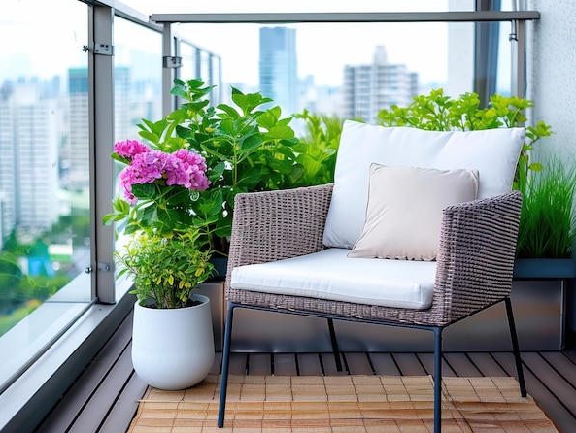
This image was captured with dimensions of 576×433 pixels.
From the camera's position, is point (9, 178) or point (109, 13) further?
point (109, 13)

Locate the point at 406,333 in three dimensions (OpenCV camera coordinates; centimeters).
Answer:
(42, 42, 282)

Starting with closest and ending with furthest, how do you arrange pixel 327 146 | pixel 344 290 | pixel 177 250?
pixel 344 290, pixel 177 250, pixel 327 146

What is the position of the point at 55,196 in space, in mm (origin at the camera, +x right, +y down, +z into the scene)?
(-756, -65, 2577)

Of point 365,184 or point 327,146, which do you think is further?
point 327,146

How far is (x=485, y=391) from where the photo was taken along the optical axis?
94.0 inches

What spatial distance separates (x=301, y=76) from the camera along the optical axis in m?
3.26

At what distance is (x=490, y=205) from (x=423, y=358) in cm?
84

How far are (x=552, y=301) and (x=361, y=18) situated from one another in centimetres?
135

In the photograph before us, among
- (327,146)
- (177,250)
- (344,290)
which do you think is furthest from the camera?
(327,146)

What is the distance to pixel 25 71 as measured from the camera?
88.1 inches

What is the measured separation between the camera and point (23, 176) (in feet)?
7.30

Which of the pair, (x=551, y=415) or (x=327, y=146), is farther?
(x=327, y=146)

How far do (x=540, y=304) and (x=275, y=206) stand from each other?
1124mm

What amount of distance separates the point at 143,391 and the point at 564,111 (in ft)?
6.09

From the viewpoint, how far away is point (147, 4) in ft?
22.3

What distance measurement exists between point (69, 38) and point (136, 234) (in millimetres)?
723

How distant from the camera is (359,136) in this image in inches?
103

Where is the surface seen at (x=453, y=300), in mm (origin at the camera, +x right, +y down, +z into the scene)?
(405, 206, 1942)

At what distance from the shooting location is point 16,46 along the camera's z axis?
7.10 ft

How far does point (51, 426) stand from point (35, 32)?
113 centimetres

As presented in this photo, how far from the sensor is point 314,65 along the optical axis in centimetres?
327

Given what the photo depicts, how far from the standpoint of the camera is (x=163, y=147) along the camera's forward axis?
2.68 m
